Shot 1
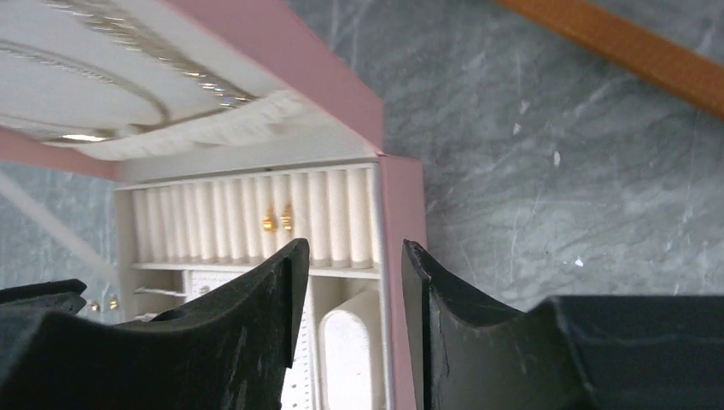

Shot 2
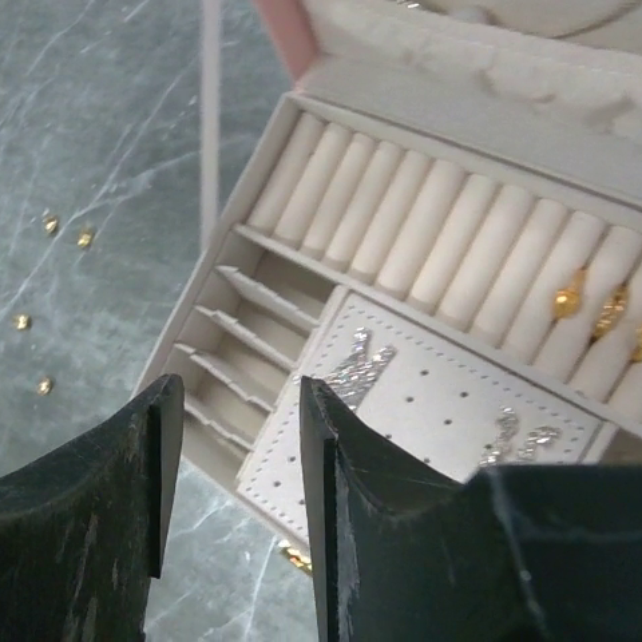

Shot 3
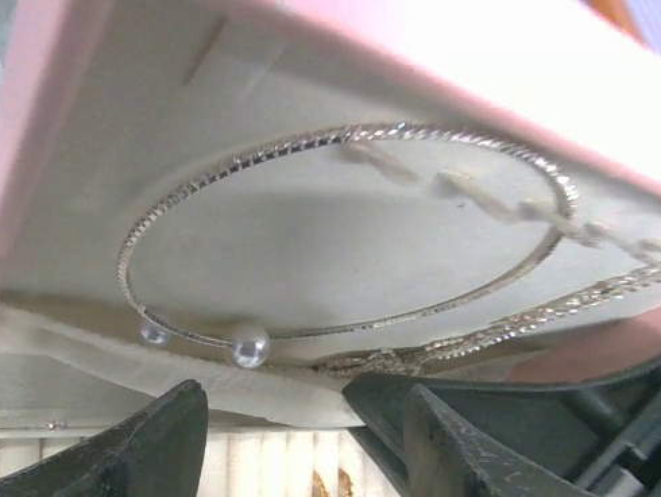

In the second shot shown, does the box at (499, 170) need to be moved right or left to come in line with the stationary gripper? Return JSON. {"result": "left"}
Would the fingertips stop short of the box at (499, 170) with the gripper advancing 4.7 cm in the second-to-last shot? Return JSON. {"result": true}
